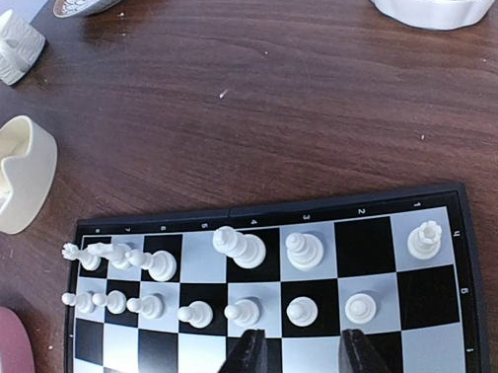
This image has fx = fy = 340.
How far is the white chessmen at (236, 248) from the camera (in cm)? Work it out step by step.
Physical size: about 1.3 cm
Endpoints: (231, 257), (246, 235)
Size in pixels = sqrt((246 - 231)^2 + (257 - 235)^2) = 27 px
Distance = focal length * physical size / size in pixels = 340 * 1.3 / 27 = 16.4 cm
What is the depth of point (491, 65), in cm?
22.3
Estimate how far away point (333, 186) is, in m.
0.211
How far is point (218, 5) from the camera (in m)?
0.324
